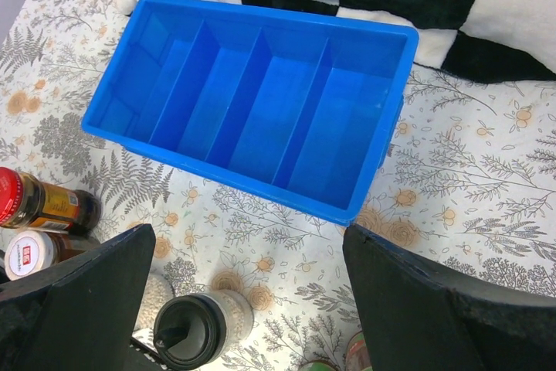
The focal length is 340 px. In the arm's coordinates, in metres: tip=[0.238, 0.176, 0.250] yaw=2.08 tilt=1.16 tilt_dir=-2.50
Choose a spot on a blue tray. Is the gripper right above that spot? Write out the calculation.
Blue tray: pixel (249, 93)
Where the gripper would land: (315, 259)
Gap right in the picture: about -0.066 m
Gap up in the picture: about 0.204 m
Picture right, in the arm's axes = (cos(yaw), sin(yaw)) = (cos(2.08), sin(2.08)) = (-0.487, 0.873)
Picture up, in the arm's axes = (-sin(yaw), cos(yaw)) = (-0.873, -0.487)
Move = gap right * picture right + gap up * picture up = -0.066 * (-0.487, 0.873) + 0.204 * (-0.873, -0.487) = (-0.146, -0.157) m
New position = tip + move = (0.238, 0.176) + (-0.146, -0.157) = (0.092, 0.019) m
Distance to move = sqrt((-0.146)^2 + (-0.157)^2) = 0.214 m
Lined up (within 0.02 m)? 0.214 >= 0.02, so no
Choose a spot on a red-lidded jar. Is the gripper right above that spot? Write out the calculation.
Red-lidded jar: pixel (17, 201)
Where the gripper would land: (315, 259)
Gap right in the picture: about -0.295 m
Gap up in the picture: about 0.060 m
Picture right, in the arm's axes = (cos(yaw), sin(yaw)) = (cos(2.08), sin(2.08)) = (-0.487, 0.873)
Picture up, in the arm's axes = (-sin(yaw), cos(yaw)) = (-0.873, -0.487)
Move = gap right * picture right + gap up * picture up = -0.295 * (-0.487, 0.873) + 0.060 * (-0.873, -0.487) = (0.091, -0.287) m
New position = tip + move = (0.238, 0.176) + (0.091, -0.287) = (0.329, -0.111) m
Distance to move = sqrt(0.091^2 + (-0.287)^2) = 0.301 m
Lined up (within 0.02 m)? 0.301 >= 0.02, so no
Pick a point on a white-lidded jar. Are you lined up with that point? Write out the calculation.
White-lidded jar: pixel (37, 249)
Where the gripper would land: (315, 259)
Gap right in the picture: about -0.297 m
Gap up in the picture: about 0.012 m
Picture right, in the arm's axes = (cos(yaw), sin(yaw)) = (cos(2.08), sin(2.08)) = (-0.487, 0.873)
Picture up, in the arm's axes = (-sin(yaw), cos(yaw)) = (-0.873, -0.487)
Move = gap right * picture right + gap up * picture up = -0.297 * (-0.487, 0.873) + 0.012 * (-0.873, -0.487) = (0.134, -0.265) m
New position = tip + move = (0.238, 0.176) + (0.134, -0.265) = (0.372, -0.089) m
Distance to move = sqrt(0.134^2 + (-0.265)^2) = 0.297 m
Lined up (within 0.02 m)? 0.297 >= 0.02, so no
